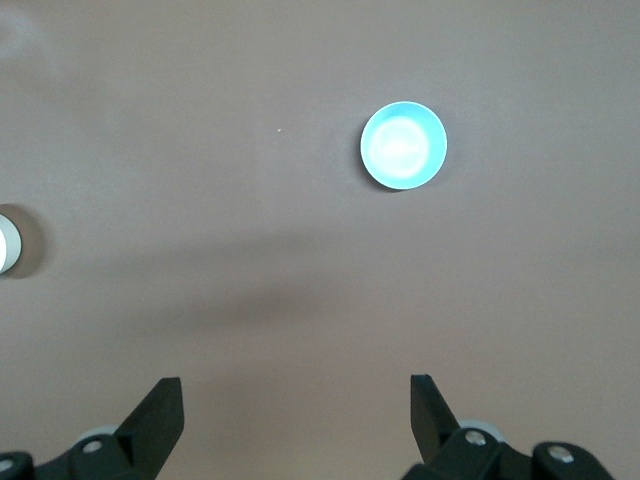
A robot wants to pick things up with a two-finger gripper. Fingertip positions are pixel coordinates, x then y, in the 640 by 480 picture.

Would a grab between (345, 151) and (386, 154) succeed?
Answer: Yes

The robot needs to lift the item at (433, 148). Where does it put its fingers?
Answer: [[412, 168], [425, 189]]

